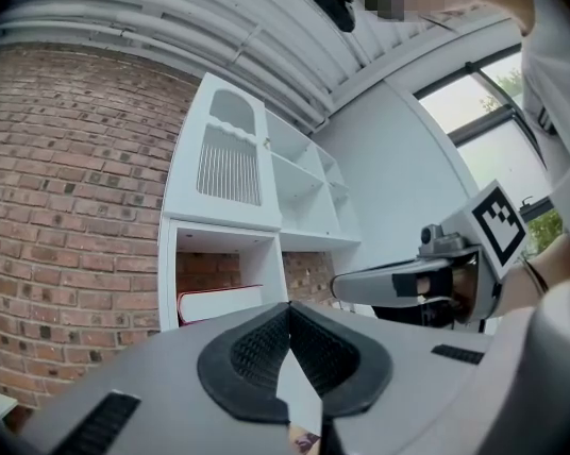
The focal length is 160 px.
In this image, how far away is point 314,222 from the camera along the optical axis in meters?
0.84

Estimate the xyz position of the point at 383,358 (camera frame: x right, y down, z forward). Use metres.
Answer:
(0.035, 0.047, 0.042)

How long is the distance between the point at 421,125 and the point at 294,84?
1.11m

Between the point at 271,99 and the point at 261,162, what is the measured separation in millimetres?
1104

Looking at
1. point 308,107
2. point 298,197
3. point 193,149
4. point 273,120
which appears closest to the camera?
point 193,149

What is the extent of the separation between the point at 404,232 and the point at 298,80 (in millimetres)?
1369

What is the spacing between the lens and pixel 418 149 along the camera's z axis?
89.4 centimetres

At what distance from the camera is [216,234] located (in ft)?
1.17

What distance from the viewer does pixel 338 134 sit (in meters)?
1.42

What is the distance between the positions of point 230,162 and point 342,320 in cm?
45.3

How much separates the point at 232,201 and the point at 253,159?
188mm

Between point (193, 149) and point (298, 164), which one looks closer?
point (193, 149)

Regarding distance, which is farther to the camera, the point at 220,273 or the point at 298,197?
the point at 298,197

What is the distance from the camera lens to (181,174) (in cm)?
30.4

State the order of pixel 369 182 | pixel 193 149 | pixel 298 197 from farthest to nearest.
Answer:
pixel 369 182
pixel 298 197
pixel 193 149

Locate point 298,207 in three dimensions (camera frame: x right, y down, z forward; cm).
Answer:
(7.7, -11.6, 92.6)

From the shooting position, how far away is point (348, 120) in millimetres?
1369

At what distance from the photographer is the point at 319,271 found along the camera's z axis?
1.02 metres

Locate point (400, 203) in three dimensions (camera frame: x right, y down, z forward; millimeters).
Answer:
(743, -156, 892)

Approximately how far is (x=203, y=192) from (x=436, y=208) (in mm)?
1189

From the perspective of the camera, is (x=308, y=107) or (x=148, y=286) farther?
(x=308, y=107)

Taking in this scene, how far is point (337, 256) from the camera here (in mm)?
1051

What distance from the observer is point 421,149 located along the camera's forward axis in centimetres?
87.7
